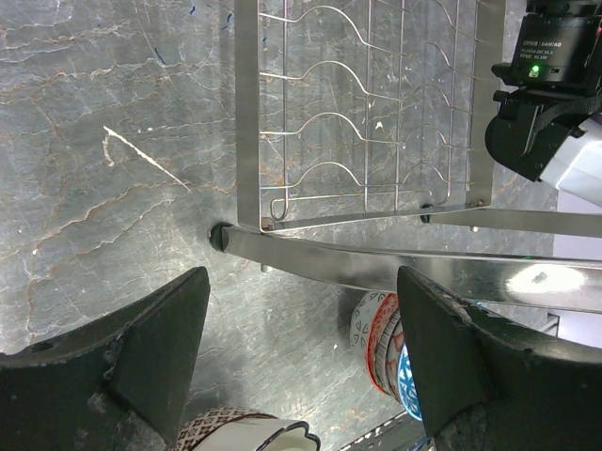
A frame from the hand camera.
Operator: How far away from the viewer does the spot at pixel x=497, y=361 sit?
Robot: Roughly 7.0 centimeters.
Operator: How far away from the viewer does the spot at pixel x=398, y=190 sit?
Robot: Roughly 40.9 centimeters.
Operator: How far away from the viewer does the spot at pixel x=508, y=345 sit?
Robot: Roughly 7.1 centimeters.
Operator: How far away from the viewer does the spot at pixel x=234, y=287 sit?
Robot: Roughly 30.1 centimeters.
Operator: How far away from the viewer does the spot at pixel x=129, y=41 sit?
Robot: Roughly 23.5 centimeters.
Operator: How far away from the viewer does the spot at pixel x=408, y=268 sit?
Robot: Roughly 13.5 centimeters.
